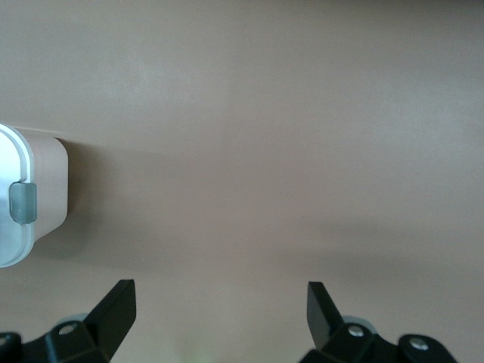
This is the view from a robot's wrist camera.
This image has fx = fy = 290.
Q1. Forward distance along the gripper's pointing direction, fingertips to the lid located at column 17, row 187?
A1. Projected onto the approach axis, the distance from the fingertips to the lid located at column 17, row 187 comes to 28.8 centimetres.

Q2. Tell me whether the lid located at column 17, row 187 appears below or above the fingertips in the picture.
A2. In the picture, the lid located at column 17, row 187 is above the fingertips.

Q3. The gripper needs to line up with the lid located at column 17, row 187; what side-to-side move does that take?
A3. I need to move sideways to line up with the lid located at column 17, row 187, and the move is 33.3 centimetres left.

